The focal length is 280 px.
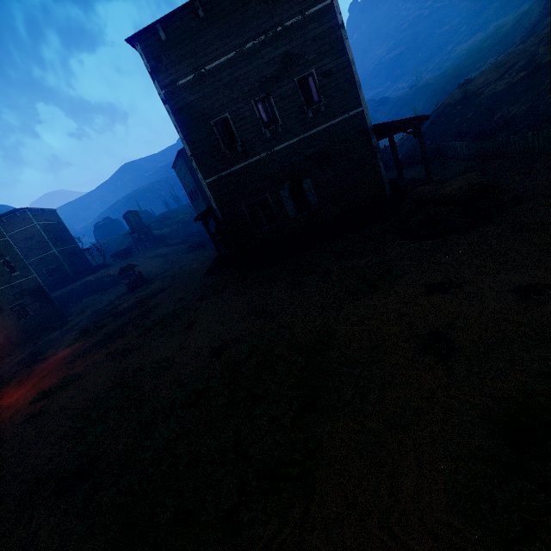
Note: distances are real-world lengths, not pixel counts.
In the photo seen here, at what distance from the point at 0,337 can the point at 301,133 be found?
27166 millimetres

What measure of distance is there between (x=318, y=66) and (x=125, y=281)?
31433mm

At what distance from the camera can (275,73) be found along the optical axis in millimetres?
11594

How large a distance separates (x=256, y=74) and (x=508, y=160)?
12367 millimetres

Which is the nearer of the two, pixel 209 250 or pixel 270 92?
pixel 270 92

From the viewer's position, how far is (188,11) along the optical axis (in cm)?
1098

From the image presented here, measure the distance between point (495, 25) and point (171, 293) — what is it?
3900 inches

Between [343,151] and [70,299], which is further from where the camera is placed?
[70,299]

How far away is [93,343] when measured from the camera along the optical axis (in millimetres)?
14891

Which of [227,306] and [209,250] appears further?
[209,250]

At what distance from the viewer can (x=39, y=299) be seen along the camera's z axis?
26.6m

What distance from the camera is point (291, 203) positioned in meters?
13.3

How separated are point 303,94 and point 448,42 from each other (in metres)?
102

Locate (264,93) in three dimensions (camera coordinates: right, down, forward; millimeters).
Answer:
(-463, -7828, 11844)

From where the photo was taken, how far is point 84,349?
1465 centimetres

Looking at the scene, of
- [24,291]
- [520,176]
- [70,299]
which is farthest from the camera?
[70,299]

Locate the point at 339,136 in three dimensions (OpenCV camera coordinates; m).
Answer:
(2.86, -6.21, 12.30)

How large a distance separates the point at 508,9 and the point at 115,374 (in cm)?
10811

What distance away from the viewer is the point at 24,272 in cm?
2634

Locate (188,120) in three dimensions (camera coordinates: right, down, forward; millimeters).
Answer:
(-3908, -6911, 12320)

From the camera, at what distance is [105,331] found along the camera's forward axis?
16188mm

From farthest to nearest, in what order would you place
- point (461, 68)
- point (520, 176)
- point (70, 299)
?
point (461, 68), point (70, 299), point (520, 176)

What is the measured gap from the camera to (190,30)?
36.8 feet
